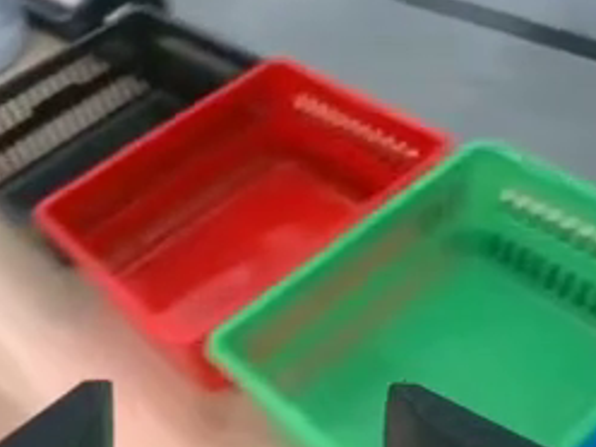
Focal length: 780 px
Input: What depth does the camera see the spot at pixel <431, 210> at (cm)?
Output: about 33.8 cm
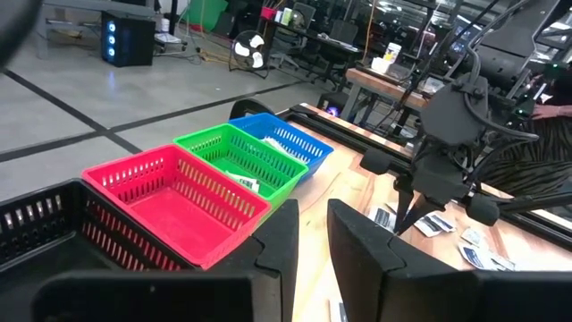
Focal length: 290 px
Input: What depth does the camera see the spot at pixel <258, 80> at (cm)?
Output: about 421.2 cm
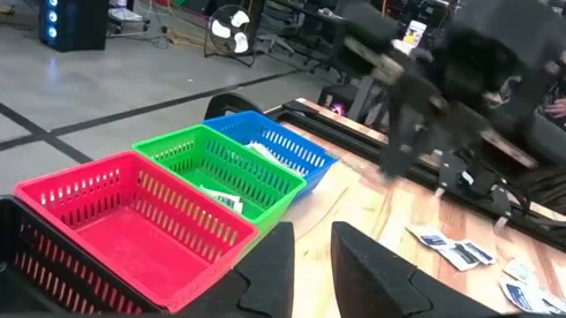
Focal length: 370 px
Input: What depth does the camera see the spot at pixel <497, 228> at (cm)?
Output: about 59.2 cm
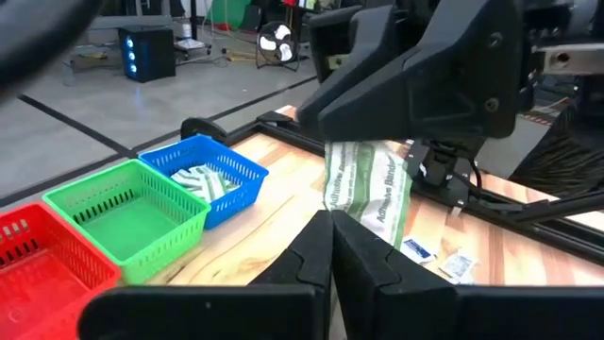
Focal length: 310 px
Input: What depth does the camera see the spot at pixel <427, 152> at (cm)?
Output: about 52.7 cm
